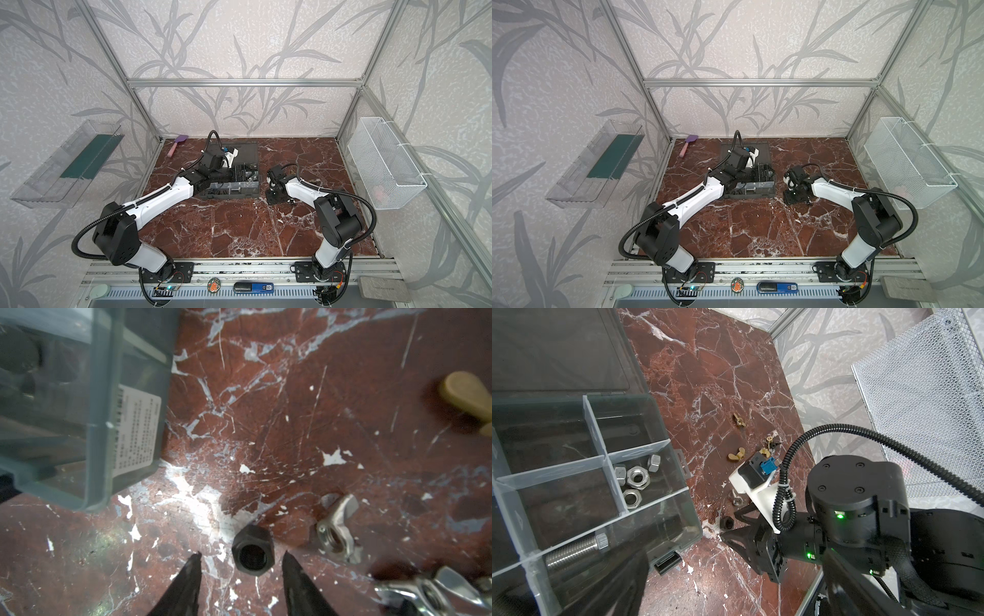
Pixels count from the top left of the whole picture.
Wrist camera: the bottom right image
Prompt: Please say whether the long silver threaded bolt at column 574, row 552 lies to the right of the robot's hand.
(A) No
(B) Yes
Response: A

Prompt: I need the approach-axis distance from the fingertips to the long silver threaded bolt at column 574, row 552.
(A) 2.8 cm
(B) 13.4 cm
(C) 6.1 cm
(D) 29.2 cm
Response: C

